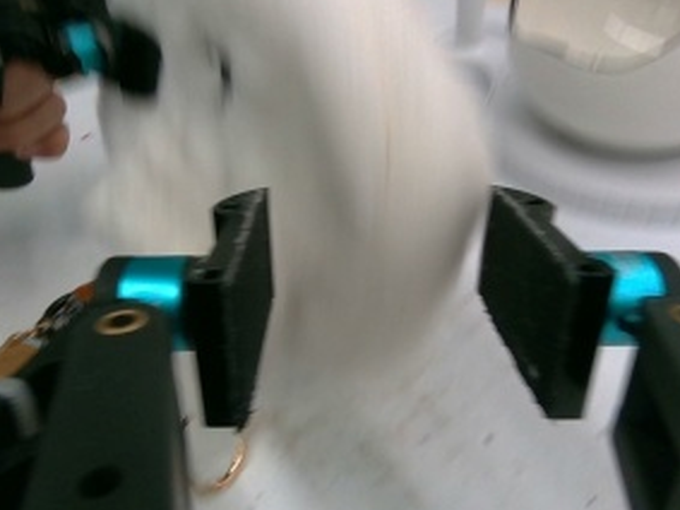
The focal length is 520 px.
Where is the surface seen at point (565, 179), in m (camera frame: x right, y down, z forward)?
(0.108, -0.036, 0.250)

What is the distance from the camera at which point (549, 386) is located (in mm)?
89

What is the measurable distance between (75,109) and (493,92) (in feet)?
1.108

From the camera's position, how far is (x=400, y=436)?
6.98 inches

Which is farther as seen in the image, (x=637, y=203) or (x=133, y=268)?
(x=637, y=203)

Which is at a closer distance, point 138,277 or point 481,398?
point 138,277

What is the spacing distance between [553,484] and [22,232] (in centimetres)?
31.4

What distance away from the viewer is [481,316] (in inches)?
8.19

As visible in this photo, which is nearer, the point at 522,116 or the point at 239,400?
the point at 239,400

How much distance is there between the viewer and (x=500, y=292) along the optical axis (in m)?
0.109

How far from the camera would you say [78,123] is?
0.414 meters

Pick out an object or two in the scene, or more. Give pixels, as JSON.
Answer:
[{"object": "blurred plush", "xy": [308, 176]}]

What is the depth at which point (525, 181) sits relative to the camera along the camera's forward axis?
264mm

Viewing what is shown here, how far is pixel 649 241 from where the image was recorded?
0.726 ft

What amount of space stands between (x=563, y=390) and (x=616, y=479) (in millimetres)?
92

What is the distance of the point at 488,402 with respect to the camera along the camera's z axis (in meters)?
0.180

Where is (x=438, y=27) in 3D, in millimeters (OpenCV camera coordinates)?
(81, -186, 428)

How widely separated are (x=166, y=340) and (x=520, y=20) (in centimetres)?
25.3
